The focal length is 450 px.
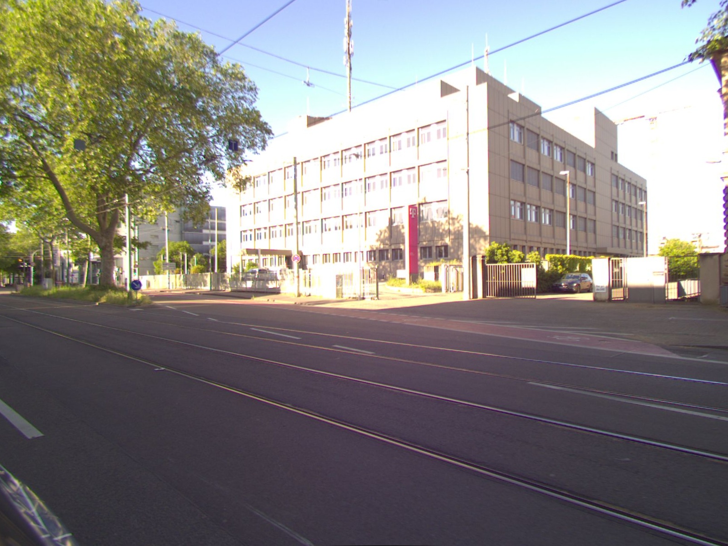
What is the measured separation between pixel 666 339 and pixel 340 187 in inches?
2286

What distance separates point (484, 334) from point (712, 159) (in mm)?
14592

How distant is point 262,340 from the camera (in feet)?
36.4

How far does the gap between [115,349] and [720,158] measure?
2255 cm

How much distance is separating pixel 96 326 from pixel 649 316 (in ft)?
61.8

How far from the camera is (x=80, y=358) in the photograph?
901 centimetres

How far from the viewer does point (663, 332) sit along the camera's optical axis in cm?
1149

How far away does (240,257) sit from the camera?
70361 mm

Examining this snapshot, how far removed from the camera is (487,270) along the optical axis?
85.5 ft

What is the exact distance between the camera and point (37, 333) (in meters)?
13.7

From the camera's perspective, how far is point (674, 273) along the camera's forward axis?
61.9 ft

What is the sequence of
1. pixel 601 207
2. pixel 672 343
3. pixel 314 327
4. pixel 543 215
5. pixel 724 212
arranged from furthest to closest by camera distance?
pixel 601 207
pixel 543 215
pixel 724 212
pixel 314 327
pixel 672 343

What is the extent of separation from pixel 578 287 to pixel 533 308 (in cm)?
1424

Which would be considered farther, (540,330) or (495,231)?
(495,231)

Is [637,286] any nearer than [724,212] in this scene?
No

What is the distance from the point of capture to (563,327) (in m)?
13.2

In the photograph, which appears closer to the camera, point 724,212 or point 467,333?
point 467,333

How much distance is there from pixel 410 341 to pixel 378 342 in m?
0.73

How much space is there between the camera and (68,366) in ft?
26.7

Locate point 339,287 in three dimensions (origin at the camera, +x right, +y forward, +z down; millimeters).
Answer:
(-1560, 29713, 907)

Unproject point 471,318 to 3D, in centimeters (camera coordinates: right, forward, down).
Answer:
(396, 1658, 161)

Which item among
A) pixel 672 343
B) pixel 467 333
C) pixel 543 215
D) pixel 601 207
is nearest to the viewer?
pixel 672 343

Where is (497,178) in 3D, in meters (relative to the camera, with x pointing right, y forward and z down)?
(15.29, 50.96, -10.50)
